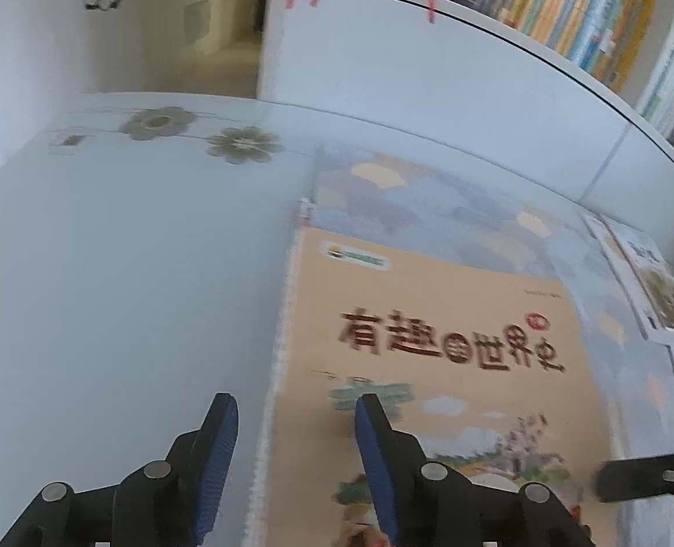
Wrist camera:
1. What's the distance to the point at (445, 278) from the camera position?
0.187m
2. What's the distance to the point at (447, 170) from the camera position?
0.387m
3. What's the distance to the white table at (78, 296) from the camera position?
0.182m
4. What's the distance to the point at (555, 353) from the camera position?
0.168m
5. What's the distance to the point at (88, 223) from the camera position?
0.224m
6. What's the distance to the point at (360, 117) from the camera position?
0.429m
